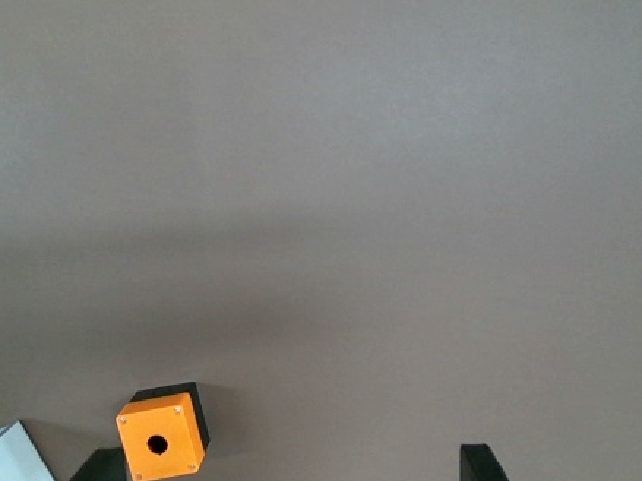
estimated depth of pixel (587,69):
584mm
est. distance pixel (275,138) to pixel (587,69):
334mm
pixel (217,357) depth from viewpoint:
648mm
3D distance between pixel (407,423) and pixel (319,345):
140mm
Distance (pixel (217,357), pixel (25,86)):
357mm
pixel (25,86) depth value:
601mm
